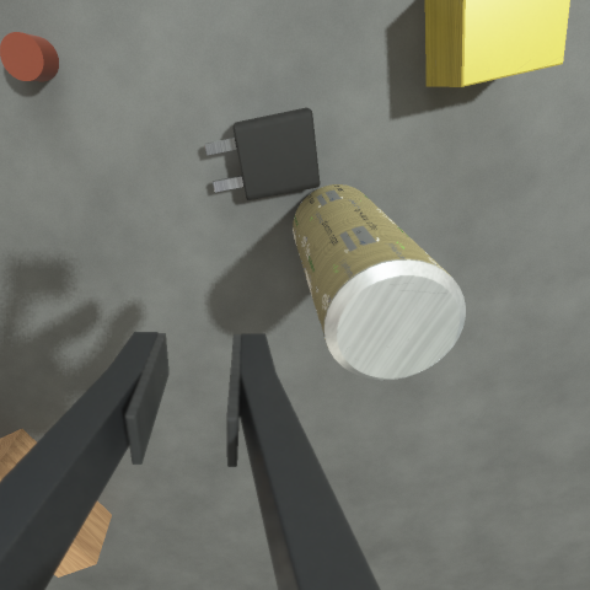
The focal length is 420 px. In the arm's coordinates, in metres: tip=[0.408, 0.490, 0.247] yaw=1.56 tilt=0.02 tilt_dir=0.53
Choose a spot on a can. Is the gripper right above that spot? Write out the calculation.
Can: pixel (374, 287)
Going straight down, the gripper lands at: (227, 202)
Offset right in the picture ≈ 0.058 m
Offset up in the picture ≈ 0.005 m, after correcting for the viewing angle (in raw pixels, the point is below the landing spot)
Picture right, in the arm's axes = (cos(yaw), sin(yaw)) = (cos(1.56), sin(1.56)) = (0.011, 1.000)
Picture up, in the arm's axes = (-sin(yaw), cos(yaw)) = (-1.000, 0.011)
Move = offset right × picture right + offset up × picture up = 0.058 × (0.011, 1.000) + 0.005 × (-1.000, 0.011) = (-0.004, 0.058) m
Target = tip + move = (0.408, 0.490) + (-0.004, 0.058) = (0.404, 0.548) m
Length of the move = √((-0.004)² + 0.058²) = 0.058 m
Lined up (within 0.02 m)? 0.058 ≥ 0.02, so no
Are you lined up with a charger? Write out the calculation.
Charger: pixel (272, 155)
Going straight down, the gripper lands at: (227, 202)
Offset right in the picture ≈ 0.028 m
Offset up in the picture ≈ 0.032 m
Picture right, in the arm's axes = (cos(yaw), sin(yaw)) = (cos(1.56), sin(1.56)) = (0.011, 1.000)
Picture up, in the arm's axes = (-sin(yaw), cos(yaw)) = (-1.000, 0.011)
Move = offset right × picture right + offset up × picture up = 0.028 × (0.011, 1.000) + 0.032 × (-1.000, 0.011) = (-0.032, 0.028) m
Target = tip + move = (0.408, 0.490) + (-0.032, 0.028) = (0.376, 0.518) m
Length of the move = √((-0.032)² + 0.028²) = 0.043 m
Lined up (within 0.02 m)? 0.043 ≥ 0.02, so no
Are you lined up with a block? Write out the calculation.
Block: pixel (492, 38)
Going straight down, the gripper lands at: (227, 202)
Offset right in the picture ≈ 0.124 m
Offset up in the picture ≈ 0.087 m
Picture right, in the arm's axes = (cos(yaw), sin(yaw)) = (cos(1.56), sin(1.56)) = (0.011, 1.000)
Picture up, in the arm's axes = (-sin(yaw), cos(yaw)) = (-1.000, 0.011)
Move = offset right × picture right + offset up × picture up = 0.124 × (0.011, 1.000) + 0.087 × (-1.000, 0.011) = (-0.086, 0.125) m
Target = tip + move = (0.408, 0.490) + (-0.086, 0.125) = (0.322, 0.615) m
Length of the move = √((-0.086)² + 0.125²) = 0.152 m
Lined up (within 0.02 m)? 0.152 ≥ 0.02, so no
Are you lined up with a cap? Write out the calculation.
Cap: pixel (28, 57)
Going straight down, the gripper lands at: (227, 202)
Offset right in the picture ≈ -0.100 m
Offset up in the picture ≈ 0.081 m
Picture right, in the arm's axes = (cos(yaw), sin(yaw)) = (cos(1.56), sin(1.56)) = (0.011, 1.000)
Picture up, in the arm's axes = (-sin(yaw), cos(yaw)) = (-1.000, 0.011)
Move = offset right × picture right + offset up × picture up = -0.100 × (0.011, 1.000) + 0.081 × (-1.000, 0.011) = (-0.082, -0.099) m
Target = tip + move = (0.408, 0.490) + (-0.082, -0.099) = (0.326, 0.391) m
Length of the move = √((-0.082)² + (-0.099)²) = 0.129 m
Lined up (within 0.02 m)? 0.129 ≥ 0.02, so no
